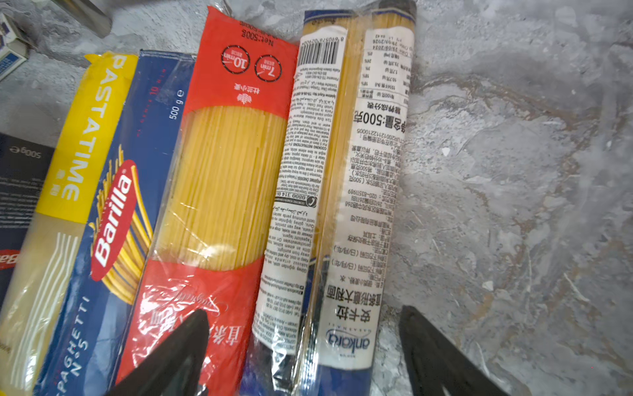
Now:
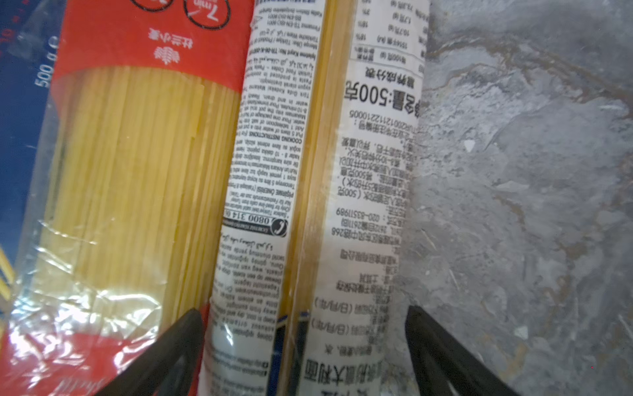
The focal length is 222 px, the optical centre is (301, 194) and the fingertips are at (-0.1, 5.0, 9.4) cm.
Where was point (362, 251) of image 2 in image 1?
[364, 217]
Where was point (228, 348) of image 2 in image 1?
[278, 276]
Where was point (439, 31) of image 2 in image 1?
[423, 74]
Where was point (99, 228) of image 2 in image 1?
[201, 202]
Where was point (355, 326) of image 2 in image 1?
[360, 265]
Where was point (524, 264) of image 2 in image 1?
[489, 235]
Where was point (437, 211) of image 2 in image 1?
[423, 197]
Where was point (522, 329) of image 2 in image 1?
[488, 283]
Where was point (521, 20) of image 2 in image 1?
[482, 65]
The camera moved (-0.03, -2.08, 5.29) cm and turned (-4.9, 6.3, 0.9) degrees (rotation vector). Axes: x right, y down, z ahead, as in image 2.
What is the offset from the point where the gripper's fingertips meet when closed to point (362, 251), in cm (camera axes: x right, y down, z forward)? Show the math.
In image 1: (364, 217)
Lens distortion: small
With the camera's turn undone = (364, 217) rotated by (4.9, -6.3, -0.9) degrees = (338, 197)
Shift in y = 197 − 251 = -54 px
Pixels from centre = 197 − 194 = 3 px
Depth = (focal length × move down − pixels from centre × move ahead) ÷ shift = (222 × (-2.08) − 3 × 5.29) ÷ (-54) = (-461.76 − 15.87) ÷ (-54) = -477.63 ÷ (-54) = 8.8 cm
Right of the camera = (x − centre x) × depth ÷ focal length = (362 − 301) × 8.8 ÷ 222 = 2.4 cm
Down from the camera = (y − centre y) × depth ÷ focal length = (251 − 194) × 8.8 ÷ 222 = 2.3 cm
Offset = (right, down, depth) − fingertips = (2.4, 2.3, 8.8) − (-0.1, 5.0, 9.4) = (2.5, -2.7, -0.6) cm
Would closing now pinch that exact spot? no
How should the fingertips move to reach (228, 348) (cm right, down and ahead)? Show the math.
In image 1: (278, 276)
Lens distortion: small
With the camera's turn undone = (278, 276) rotated by (4.9, -6.3, -0.9) degrees = (255, 257)
Shift in y = 257 − 348 = -91 px
Pixels from centre = 257 − 194 = 63 px
Depth = (focal length × move down − pixels from centre × move ahead) ÷ shift = (222 × (-2.08) − 63 × 5.29) ÷ (-91) = (-461.76 − 333.27) ÷ (-91) = -795.03 ÷ (-91) = 8.7 cm
Right of the camera ≈ -2.8 cm
Down from the camera ≈ 5.7 cm
Offset = (right, down, depth) − fingertips = (-2.8, 5.7, 8.7) − (-0.1, 5.0, 9.4) = (-2.7, 0.7, -0.7) cm
Would closing now pinch that exact spot? maybe
